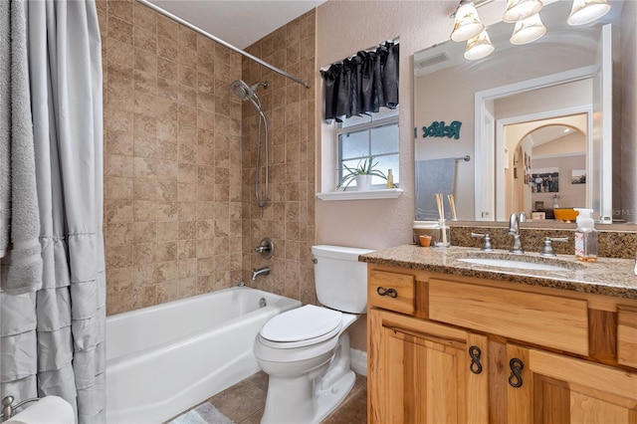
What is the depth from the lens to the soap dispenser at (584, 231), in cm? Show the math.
Edge pixels: (586, 208), (586, 261)
Real size parallel to the image plane ≈ 19.1 cm
Size in the image = 261 − 208 = 53 px
Focal length ≈ 300 px
Distance from the camera = focal length × real size ÷ size in the image = 300 × 19.1 ÷ 53 = 108.1 cm
